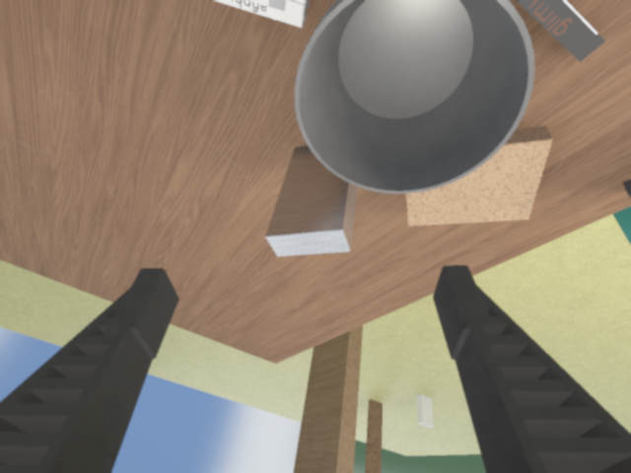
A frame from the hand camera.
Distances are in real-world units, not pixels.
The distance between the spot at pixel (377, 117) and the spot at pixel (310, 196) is 10.1 centimetres.
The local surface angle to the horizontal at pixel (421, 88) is 0°.
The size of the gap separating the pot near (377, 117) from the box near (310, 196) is 0.9 centimetres.
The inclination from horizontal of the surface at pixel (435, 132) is 69°.
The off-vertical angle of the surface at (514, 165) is 90°.
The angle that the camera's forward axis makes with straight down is 50°.
